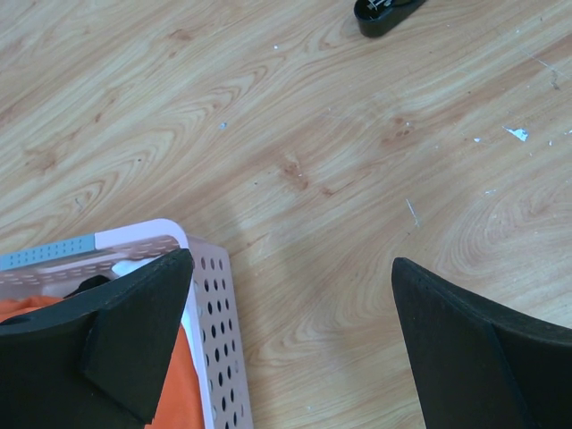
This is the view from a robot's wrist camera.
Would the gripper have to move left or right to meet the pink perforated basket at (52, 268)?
left
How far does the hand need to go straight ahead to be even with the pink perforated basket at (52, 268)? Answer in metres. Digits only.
0.048
